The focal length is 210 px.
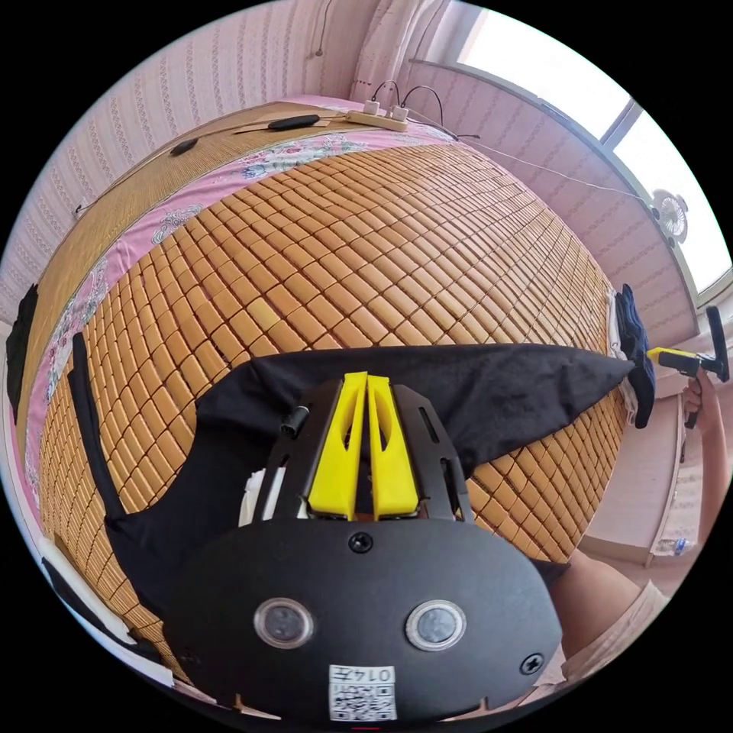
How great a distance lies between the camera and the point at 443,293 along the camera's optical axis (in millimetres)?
219

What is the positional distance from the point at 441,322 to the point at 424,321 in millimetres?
19

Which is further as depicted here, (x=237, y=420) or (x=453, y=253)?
(x=453, y=253)

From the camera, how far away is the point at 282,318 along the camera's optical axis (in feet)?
0.60

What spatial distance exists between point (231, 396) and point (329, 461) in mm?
125

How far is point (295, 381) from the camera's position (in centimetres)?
16.3

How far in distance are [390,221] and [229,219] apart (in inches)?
8.47

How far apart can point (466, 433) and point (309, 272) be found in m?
0.22

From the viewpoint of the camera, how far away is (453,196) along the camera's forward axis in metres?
0.28

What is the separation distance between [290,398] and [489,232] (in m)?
0.37

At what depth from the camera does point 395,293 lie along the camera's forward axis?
0.21 metres

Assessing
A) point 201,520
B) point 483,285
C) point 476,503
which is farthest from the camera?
point 483,285

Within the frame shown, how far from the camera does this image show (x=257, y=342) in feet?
0.57

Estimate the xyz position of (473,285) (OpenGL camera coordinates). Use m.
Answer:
(0.126, 0.109, -0.231)

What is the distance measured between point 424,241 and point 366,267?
94mm

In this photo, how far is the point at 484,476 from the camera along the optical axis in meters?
0.18

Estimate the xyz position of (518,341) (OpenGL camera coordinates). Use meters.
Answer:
(0.180, 0.040, -0.222)

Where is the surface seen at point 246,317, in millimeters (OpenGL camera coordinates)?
(-115, 54, -177)

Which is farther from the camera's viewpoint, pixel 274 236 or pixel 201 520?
pixel 274 236

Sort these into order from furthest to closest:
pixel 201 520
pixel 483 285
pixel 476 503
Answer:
pixel 483 285 → pixel 476 503 → pixel 201 520

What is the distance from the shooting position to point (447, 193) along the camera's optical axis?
281 millimetres

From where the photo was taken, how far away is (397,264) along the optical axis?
21.9 cm
